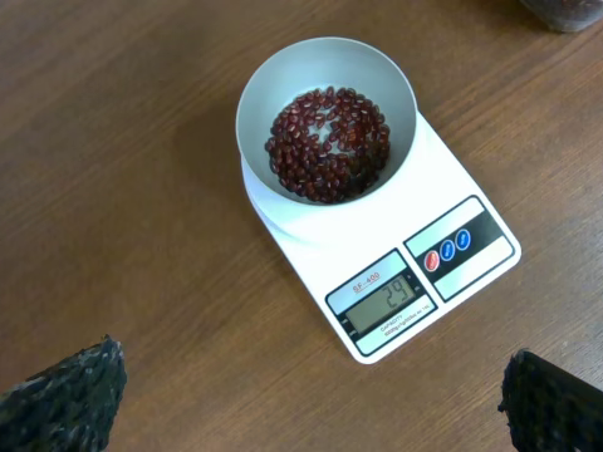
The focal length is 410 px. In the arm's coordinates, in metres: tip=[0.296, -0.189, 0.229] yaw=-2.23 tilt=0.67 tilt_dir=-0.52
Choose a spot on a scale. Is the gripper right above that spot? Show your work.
Scale: at (383, 271)
Where the gripper would land: (352, 331)
Error right in the picture ≈ 0.024 m
Error up in the picture ≈ 0.044 m
Picture right, in the arm's axes = (cos(yaw), sin(yaw)) = (cos(-2.23), sin(-2.23)) = (-0.612, -0.790)
Picture up, in the arm's axes = (-sin(yaw), cos(yaw)) = (0.790, -0.612)
Move = error right * picture right + error up * picture up = 0.024 * (-0.612, -0.790) + 0.044 * (0.790, -0.612) = (0.020, -0.046) m
Target = tip + move = (0.296, -0.189) + (0.020, -0.046) = (0.316, -0.235) m
Distance to move = sqrt(0.020^2 + (-0.046)^2) = 0.050 m
Lined up (within 0.02 m)? 0.050 >= 0.02, so no
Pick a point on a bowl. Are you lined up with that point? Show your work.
Bowl: at (327, 122)
Where the gripper would land: (352, 331)
Error right in the picture ≈ -0.017 m
Error up in the picture ≈ 0.155 m
Picture right, in the arm's axes = (cos(yaw), sin(yaw)) = (cos(-2.23), sin(-2.23)) = (-0.612, -0.790)
Picture up, in the arm's axes = (-sin(yaw), cos(yaw)) = (0.790, -0.612)
Move = error right * picture right + error up * picture up = -0.017 * (-0.612, -0.790) + 0.155 * (0.790, -0.612) = (0.133, -0.081) m
Target = tip + move = (0.296, -0.189) + (0.133, -0.081) = (0.429, -0.270) m
Distance to move = sqrt(0.133^2 + (-0.081)^2) = 0.156 m
Lined up (within 0.02 m)? 0.156 >= 0.02, so no
